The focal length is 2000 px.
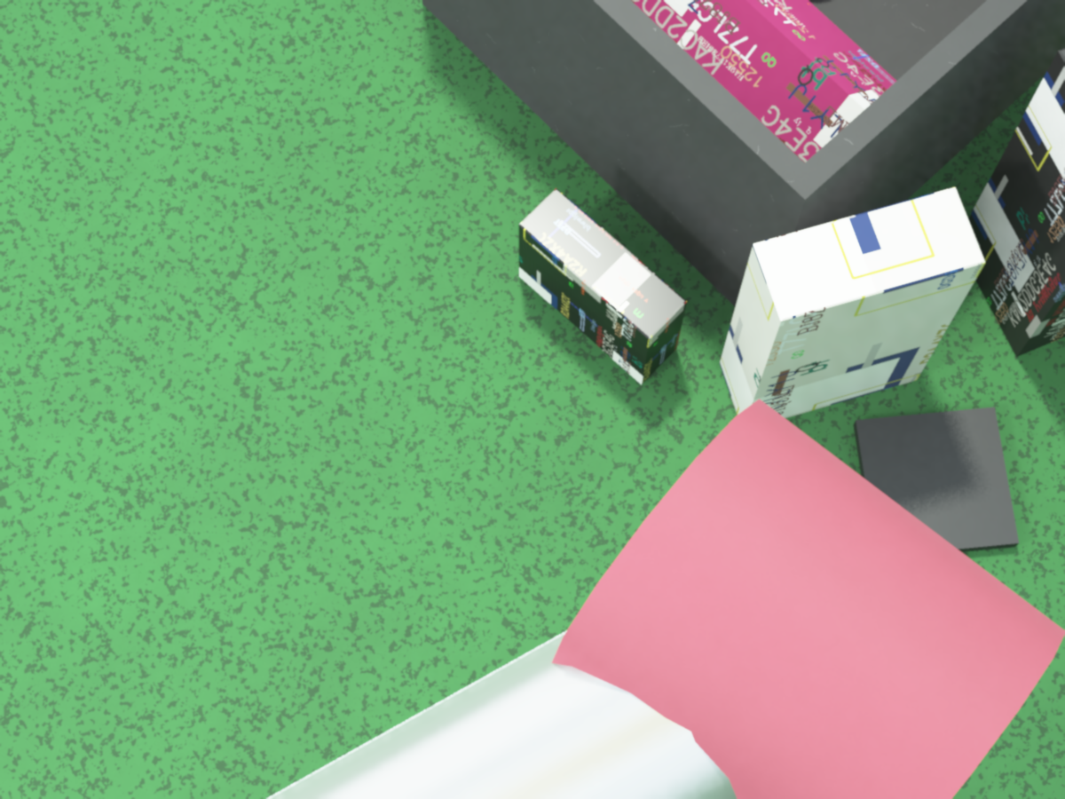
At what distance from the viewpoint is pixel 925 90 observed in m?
0.883

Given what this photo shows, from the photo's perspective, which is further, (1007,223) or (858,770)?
(1007,223)

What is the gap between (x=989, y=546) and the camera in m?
0.986

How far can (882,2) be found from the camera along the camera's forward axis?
3.556ft

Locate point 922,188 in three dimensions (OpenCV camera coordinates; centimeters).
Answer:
(20.6, -11.1, 105.3)

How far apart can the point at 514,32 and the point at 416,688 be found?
33.0 cm

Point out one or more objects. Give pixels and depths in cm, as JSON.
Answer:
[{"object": "box", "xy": [599, 286], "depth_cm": 96.1}]

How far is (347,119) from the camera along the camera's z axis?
1065mm

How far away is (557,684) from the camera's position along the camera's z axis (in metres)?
0.441

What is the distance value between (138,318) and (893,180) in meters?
0.389

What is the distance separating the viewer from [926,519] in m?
0.990

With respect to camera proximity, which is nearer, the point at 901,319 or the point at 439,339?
the point at 901,319

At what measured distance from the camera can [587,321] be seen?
1.006 metres

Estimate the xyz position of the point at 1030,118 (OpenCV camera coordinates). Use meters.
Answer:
(0.223, -0.126, 0.894)

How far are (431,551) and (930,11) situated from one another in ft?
1.313

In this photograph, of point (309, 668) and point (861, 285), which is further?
point (309, 668)

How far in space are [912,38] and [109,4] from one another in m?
0.435

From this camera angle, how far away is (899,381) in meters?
1.012
